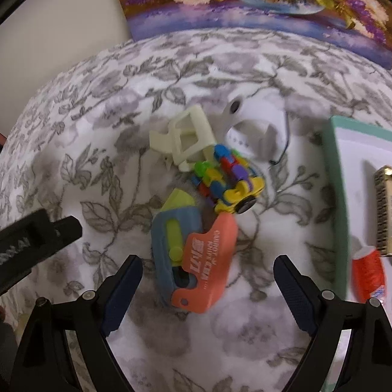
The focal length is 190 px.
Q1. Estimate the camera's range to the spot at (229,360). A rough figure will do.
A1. 10 cm

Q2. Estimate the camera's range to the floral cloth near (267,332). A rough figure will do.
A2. 10 cm

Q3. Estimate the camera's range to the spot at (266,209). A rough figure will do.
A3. 13 cm

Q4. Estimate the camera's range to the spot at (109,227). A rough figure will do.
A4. 15 cm

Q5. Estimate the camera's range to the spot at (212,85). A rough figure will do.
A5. 18 cm

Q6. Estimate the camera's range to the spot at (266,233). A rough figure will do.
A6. 13 cm

